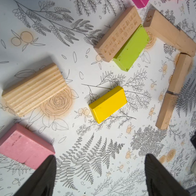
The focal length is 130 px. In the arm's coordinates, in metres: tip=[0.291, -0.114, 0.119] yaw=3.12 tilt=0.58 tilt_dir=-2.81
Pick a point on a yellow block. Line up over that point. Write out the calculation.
Yellow block: at (107, 104)
Spot straight below the gripper: (59, 106)
Offset right in the picture ~ 0.066 m
Offset up in the picture ~ -0.007 m
Picture right, in the arm's axes = (cos(yaw), sin(yaw)) = (cos(3.12), sin(3.12)) = (-1.000, 0.022)
Picture up, in the arm's axes = (-sin(yaw), cos(yaw)) = (-0.022, -1.000)
Move = offset right * picture right + offset up * picture up = 0.066 * (-1.000, 0.022) + (-0.007) * (-0.022, -1.000) = (-0.066, 0.008) m
Goal = tip + move = (0.291, -0.114) + (-0.066, 0.008) = (0.225, -0.106) m
Distance to move = sqrt((-0.066)**2 + 0.008**2) = 0.066 m
Lined up before the move (within 0.02 m)? 0.066 >= 0.02, so no
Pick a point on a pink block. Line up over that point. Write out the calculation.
Pink block: at (24, 145)
Spot straight below the gripper: (59, 106)
Offset right in the picture ~ -0.045 m
Offset up in the picture ~ -0.030 m
Picture right, in the arm's axes = (cos(yaw), sin(yaw)) = (cos(3.12), sin(3.12)) = (-1.000, 0.022)
Picture up, in the arm's axes = (-sin(yaw), cos(yaw)) = (-0.022, -1.000)
Move = offset right * picture right + offset up * picture up = -0.045 * (-1.000, 0.022) + (-0.030) * (-0.022, -1.000) = (0.046, 0.029) m
Goal = tip + move = (0.291, -0.114) + (0.046, 0.029) = (0.337, -0.085) m
Distance to move = sqrt(0.046**2 + 0.029**2) = 0.054 m
Lined up before the move (within 0.02 m)? 0.054 >= 0.02, so no
